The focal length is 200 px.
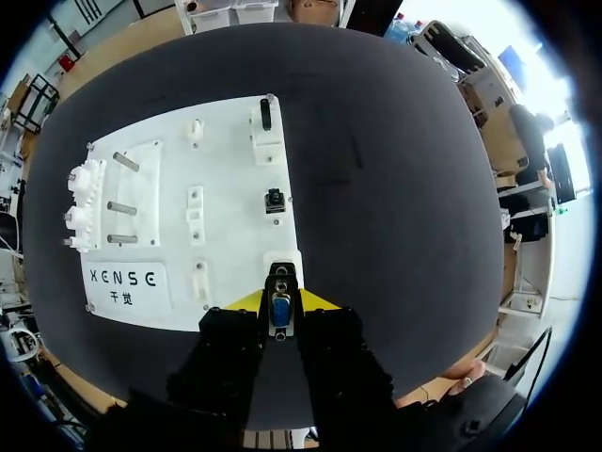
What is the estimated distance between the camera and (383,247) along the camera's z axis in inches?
8.03

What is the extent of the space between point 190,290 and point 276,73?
0.922 feet

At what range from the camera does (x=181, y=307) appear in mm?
167

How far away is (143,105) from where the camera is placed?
0.628 feet

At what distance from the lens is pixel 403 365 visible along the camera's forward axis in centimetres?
19.2

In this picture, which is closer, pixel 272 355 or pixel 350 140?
pixel 272 355

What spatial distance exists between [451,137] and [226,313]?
397 mm

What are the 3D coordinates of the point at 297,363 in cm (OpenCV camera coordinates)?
(0.9, 15.9, 18.0)

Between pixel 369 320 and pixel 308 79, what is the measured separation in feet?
1.022

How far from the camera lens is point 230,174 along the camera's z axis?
187 mm

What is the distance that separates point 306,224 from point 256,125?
109mm

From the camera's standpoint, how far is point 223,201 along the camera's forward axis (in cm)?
18.3

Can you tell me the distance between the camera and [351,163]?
210 mm

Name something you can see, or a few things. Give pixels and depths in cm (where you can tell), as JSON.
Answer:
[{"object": "raised white socket block", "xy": [282, 260]}, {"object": "white holder", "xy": [268, 151], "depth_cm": 18.0}, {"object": "small square black socket", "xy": [275, 200], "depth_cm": 16.5}]

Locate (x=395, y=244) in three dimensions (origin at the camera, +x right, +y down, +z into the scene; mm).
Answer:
(122, 28, 206)

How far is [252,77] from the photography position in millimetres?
211

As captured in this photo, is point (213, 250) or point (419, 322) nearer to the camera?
point (213, 250)
